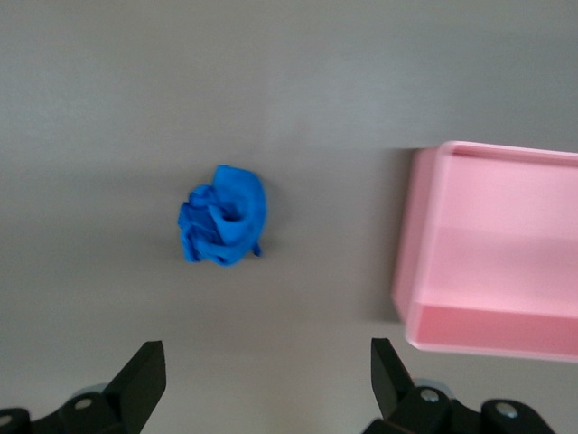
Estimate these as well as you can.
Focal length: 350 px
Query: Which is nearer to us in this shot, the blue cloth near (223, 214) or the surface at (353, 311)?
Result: the blue cloth near (223, 214)
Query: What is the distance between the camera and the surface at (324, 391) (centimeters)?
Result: roughly 53.3 cm
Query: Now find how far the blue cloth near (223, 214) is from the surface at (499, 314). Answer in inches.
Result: roughly 16.1 in
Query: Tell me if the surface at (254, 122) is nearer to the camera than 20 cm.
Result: nope
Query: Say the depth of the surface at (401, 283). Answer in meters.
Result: roughly 0.461 m
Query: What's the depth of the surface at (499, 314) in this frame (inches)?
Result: roughly 19.3 in
